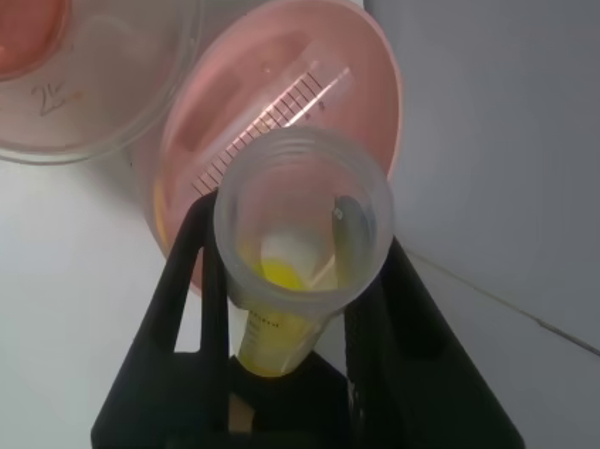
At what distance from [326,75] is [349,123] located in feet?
0.112

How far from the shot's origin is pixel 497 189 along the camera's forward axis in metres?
0.319

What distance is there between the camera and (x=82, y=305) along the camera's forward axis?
9.80 inches

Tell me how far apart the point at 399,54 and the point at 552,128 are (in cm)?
10.4

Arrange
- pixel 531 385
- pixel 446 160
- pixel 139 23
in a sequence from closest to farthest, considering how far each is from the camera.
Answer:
pixel 139 23 < pixel 446 160 < pixel 531 385

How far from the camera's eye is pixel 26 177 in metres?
0.202

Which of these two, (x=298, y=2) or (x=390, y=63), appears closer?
(x=298, y=2)

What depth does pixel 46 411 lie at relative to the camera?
0.849 feet

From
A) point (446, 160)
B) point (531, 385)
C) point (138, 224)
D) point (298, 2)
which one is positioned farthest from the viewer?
point (531, 385)

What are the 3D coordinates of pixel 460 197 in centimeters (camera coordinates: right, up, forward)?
(11.4, 1.9, 34.8)

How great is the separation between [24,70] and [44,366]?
0.163m

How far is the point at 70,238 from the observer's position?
0.228 m

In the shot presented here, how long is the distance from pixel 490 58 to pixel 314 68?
102 millimetres

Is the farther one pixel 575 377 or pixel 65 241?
pixel 575 377

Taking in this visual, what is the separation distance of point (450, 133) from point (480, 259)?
10.5 cm

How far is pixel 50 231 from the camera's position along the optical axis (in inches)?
8.63

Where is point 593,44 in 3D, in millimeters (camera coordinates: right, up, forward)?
(136, 84, 233)

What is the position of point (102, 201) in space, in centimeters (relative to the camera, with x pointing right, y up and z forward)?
(-10.4, 1.2, 23.3)

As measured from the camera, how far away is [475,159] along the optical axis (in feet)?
1.044

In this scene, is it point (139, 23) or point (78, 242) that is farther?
point (78, 242)

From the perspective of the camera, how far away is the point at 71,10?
188 millimetres

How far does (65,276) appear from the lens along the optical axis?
23.5cm

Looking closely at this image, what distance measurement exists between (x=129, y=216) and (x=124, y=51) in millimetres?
87
